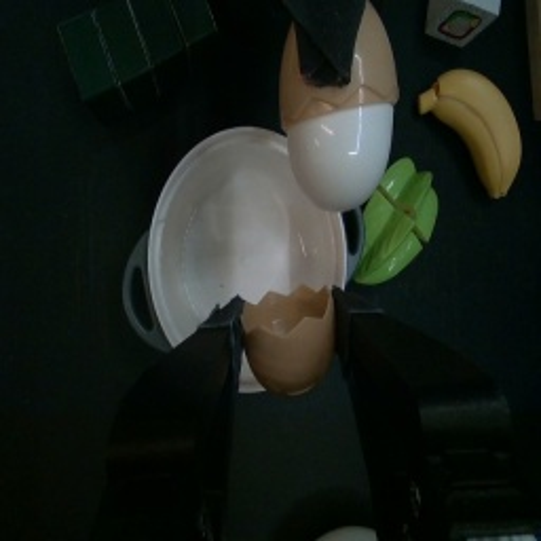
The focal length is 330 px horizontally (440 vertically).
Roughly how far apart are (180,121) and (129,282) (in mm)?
100

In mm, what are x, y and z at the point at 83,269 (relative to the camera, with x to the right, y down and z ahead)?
(-127, 0, 222)

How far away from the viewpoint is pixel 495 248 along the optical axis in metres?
0.284

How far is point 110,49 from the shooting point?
0.191 metres

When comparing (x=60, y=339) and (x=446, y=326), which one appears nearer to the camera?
(x=60, y=339)

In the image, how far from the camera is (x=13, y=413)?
0.693 ft

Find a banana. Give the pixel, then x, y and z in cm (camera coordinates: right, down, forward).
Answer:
(476,134), at (16.0, -7.9, 25.7)

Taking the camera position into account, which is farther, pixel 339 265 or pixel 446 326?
pixel 446 326

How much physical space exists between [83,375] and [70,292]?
0.042m

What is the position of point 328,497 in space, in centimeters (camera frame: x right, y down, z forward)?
(4.3, 13.0, 24.9)

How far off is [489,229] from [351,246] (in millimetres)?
153

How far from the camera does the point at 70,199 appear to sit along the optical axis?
0.727 feet

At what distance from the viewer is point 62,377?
0.217 meters

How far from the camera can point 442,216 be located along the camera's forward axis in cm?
27.5

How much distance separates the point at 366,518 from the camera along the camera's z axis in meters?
0.254

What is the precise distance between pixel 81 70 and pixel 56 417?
164 mm

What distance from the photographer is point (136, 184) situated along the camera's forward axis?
230 mm

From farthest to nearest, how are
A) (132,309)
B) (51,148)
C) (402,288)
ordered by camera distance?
(402,288) → (51,148) → (132,309)
